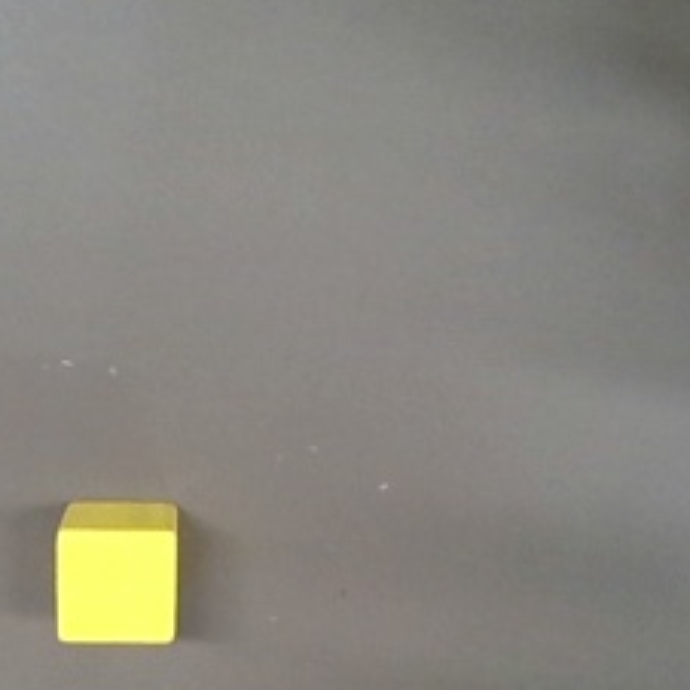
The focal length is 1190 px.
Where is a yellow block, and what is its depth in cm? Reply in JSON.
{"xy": [114, 544], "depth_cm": 48.8}
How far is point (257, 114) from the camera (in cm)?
50.0
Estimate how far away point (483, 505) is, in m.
0.532
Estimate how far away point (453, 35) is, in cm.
49.1
